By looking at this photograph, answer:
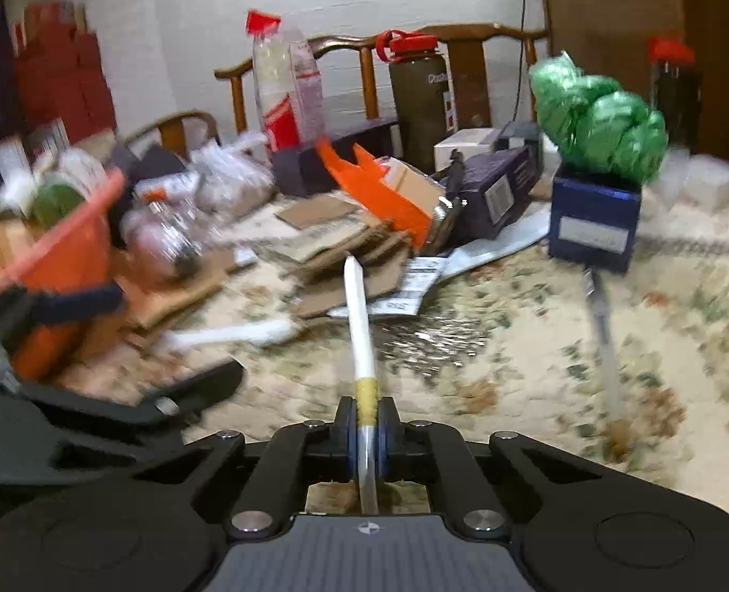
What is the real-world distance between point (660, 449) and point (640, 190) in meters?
0.151

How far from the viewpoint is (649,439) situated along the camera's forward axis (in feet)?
0.421

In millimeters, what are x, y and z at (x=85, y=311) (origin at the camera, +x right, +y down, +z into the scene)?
(-154, 7, 179)

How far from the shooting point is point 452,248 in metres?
0.266

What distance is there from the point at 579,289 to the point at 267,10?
1.389 metres

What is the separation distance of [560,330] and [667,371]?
6.5cm

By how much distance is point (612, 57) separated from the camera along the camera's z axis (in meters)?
0.727

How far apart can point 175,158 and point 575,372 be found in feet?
1.540

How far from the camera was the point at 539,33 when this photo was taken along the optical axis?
0.871 metres

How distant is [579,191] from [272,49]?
14.94 inches

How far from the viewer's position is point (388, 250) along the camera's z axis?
0.243 meters

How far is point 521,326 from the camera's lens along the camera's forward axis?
0.203 metres

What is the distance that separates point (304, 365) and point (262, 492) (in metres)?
0.149

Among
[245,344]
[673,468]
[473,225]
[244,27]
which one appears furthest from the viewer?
[244,27]

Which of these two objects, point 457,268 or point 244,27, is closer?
point 457,268

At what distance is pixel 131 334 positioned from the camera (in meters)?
0.259

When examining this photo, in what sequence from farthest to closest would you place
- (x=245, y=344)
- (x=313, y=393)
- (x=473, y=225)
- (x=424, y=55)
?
(x=424, y=55) > (x=473, y=225) > (x=245, y=344) > (x=313, y=393)

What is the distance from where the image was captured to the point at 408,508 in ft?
0.425

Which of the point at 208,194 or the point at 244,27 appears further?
the point at 244,27

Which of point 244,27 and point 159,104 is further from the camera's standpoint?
point 159,104

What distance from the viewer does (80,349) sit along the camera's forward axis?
25.6 cm

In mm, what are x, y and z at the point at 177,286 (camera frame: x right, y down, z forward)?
(-160, -10, 311)

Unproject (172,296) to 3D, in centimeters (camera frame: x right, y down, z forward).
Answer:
(-15.7, -0.1, 29.9)
